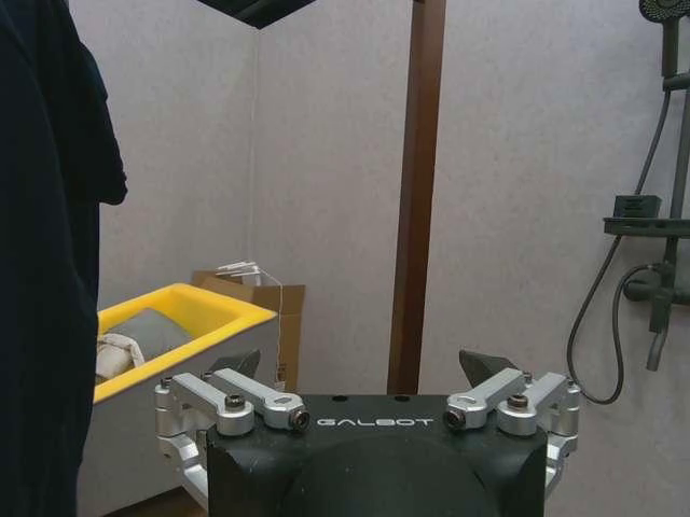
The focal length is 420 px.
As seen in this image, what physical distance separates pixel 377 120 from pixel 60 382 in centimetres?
165.8

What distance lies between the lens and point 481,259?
1459mm

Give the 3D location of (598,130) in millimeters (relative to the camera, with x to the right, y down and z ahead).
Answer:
(743, -377, 1207)

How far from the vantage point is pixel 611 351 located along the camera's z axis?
1.179 meters

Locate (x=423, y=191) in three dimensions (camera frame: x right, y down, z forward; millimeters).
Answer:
(122, -104, 623)

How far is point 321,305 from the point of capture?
2035 millimetres

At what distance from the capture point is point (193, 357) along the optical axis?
1.308 metres

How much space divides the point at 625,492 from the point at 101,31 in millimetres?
2606

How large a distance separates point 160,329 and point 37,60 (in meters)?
1.452

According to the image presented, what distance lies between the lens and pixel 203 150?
2.257 m

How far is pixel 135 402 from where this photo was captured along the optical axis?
47.48 inches

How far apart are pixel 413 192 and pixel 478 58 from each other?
111.0 cm

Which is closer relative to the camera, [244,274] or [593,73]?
[593,73]

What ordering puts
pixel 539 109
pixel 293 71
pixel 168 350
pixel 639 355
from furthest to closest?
pixel 293 71 → pixel 168 350 → pixel 539 109 → pixel 639 355

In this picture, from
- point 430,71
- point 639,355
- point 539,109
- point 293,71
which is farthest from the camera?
point 293,71

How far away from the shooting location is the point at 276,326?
1.532 m

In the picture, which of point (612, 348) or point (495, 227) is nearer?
point (612, 348)

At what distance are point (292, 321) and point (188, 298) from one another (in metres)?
0.513

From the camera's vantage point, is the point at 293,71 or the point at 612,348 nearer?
the point at 612,348

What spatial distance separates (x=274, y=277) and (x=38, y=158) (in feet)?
6.502

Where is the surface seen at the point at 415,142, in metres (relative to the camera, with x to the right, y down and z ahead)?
(0.110, -0.174, 0.619)

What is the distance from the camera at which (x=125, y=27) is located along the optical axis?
1.951 m

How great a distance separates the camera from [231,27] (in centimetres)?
228.1
